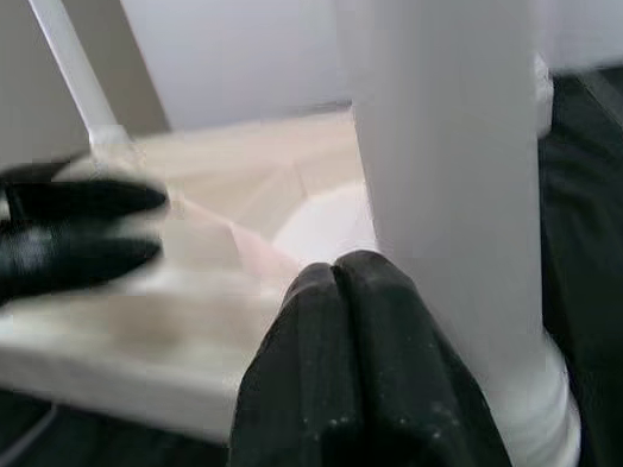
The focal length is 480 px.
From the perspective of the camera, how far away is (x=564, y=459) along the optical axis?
0.130m

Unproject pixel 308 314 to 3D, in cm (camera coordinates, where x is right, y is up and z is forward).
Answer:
(0.0, -1.2, 6.9)

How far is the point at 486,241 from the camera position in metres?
0.095

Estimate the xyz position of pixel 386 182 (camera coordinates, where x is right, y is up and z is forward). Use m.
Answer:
(0.015, 0.010, 0.095)

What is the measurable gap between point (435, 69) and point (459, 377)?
52 mm

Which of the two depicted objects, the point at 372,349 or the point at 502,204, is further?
the point at 502,204

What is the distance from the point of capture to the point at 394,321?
6.6cm

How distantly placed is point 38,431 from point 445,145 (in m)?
0.228

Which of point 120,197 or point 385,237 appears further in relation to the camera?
point 120,197

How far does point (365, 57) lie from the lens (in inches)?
3.39

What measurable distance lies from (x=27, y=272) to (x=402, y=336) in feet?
0.527

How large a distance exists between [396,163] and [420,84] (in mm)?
15

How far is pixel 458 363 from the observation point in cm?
6.4

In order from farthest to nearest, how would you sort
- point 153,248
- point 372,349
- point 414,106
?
point 153,248, point 414,106, point 372,349

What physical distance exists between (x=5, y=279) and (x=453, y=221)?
162 millimetres

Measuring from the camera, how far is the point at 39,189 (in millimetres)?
220

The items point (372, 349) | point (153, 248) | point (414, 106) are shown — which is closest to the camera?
point (372, 349)

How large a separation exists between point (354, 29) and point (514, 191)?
0.143 feet

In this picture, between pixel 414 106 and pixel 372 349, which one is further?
pixel 414 106

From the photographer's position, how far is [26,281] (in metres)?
0.175

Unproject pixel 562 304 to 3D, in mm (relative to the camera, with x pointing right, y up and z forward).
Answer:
(107, -30, 206)

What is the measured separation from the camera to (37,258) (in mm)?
174

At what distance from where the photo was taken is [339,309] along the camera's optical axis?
2.81 inches
